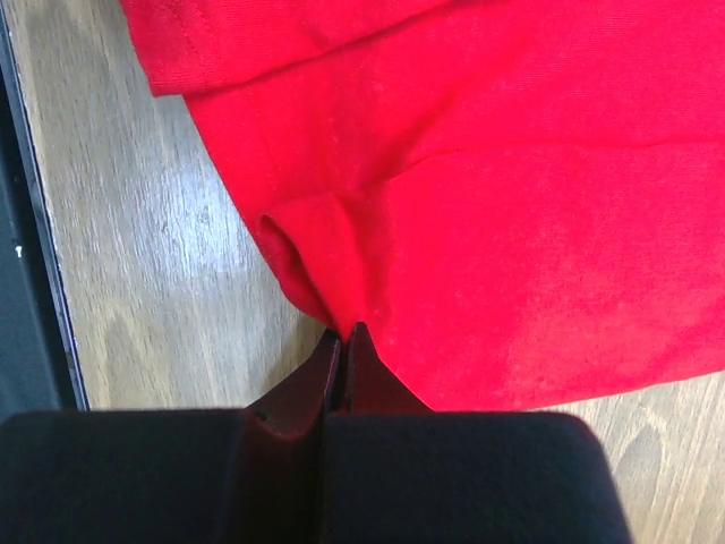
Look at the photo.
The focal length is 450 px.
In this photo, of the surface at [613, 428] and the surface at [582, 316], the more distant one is the surface at [613, 428].
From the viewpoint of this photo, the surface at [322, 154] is 0.152 m away.
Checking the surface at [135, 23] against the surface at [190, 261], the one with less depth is the surface at [135, 23].
